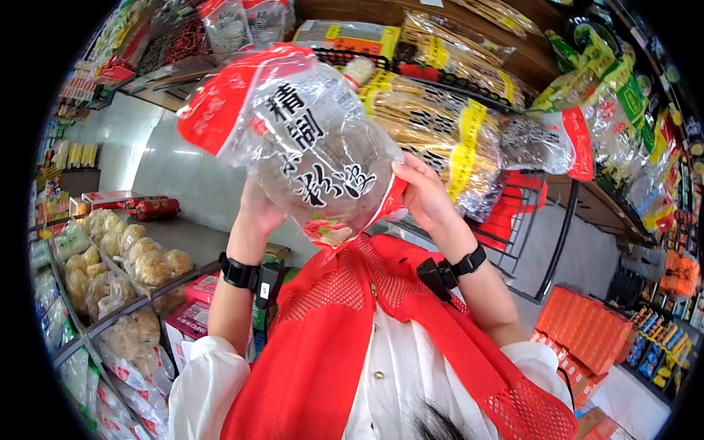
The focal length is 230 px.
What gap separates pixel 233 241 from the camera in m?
0.270

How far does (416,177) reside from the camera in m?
0.278

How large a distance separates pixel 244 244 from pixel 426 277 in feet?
0.845

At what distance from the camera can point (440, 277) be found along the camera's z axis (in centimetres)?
30.0

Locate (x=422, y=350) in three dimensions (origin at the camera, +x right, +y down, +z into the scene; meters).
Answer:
(0.049, 0.114, 0.201)

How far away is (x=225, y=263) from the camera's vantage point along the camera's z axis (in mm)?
272

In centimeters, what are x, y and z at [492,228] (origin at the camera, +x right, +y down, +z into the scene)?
(33.7, -2.2, 57.3)

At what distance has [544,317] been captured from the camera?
4.872 feet

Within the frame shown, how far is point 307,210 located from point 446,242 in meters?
0.193

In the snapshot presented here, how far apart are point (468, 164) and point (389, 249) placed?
25.4cm

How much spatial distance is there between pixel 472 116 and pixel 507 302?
15.70 inches

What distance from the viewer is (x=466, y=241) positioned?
0.299m

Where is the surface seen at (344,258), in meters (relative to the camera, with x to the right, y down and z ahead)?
(-0.051, 0.040, 0.400)

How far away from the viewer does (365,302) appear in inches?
11.73

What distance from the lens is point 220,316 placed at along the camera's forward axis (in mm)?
265

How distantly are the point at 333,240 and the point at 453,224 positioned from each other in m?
0.163

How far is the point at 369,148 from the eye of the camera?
0.879ft
